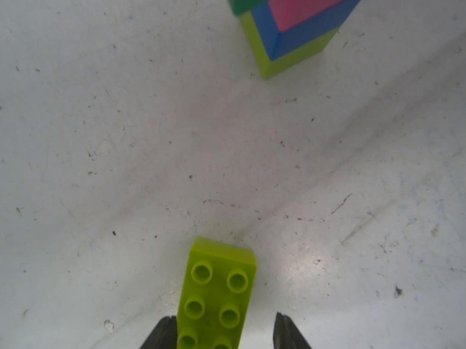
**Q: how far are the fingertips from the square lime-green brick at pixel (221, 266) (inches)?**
0.9 inches

